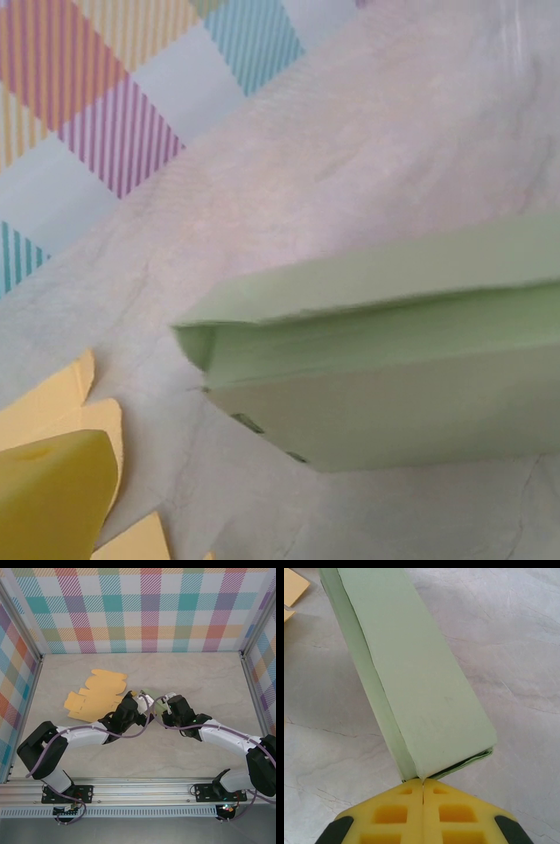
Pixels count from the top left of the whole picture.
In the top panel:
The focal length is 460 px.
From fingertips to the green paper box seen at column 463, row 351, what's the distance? 5.1 cm
